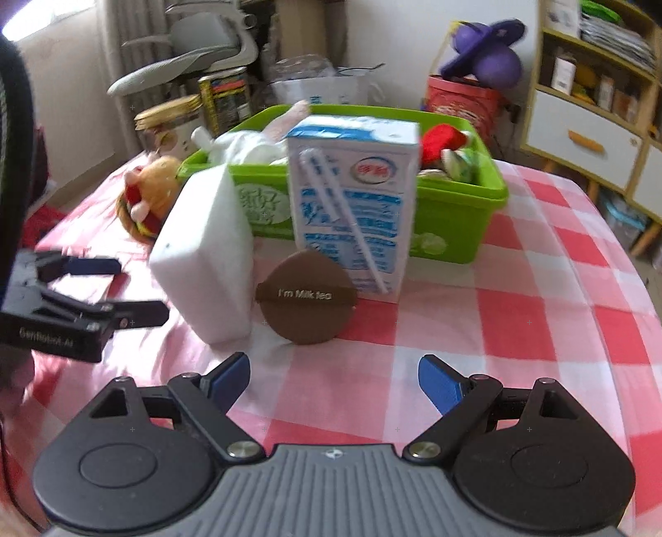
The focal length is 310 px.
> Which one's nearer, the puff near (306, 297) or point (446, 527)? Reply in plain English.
I'd say point (446, 527).
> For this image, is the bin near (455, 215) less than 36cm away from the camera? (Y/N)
Y.
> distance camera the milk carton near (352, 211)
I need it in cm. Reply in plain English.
Roughly 15.6cm from the viewpoint.
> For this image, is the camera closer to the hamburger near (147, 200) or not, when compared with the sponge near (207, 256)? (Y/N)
N.
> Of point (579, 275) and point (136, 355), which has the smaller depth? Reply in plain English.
Point (136, 355) is closest.
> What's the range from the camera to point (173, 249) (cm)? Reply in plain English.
Depth: 12.9cm.
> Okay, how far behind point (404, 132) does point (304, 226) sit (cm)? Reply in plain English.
3.5cm farther.
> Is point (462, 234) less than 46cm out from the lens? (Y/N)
Y.
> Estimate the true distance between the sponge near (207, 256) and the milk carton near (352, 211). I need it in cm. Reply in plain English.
I'd say 7.5cm.
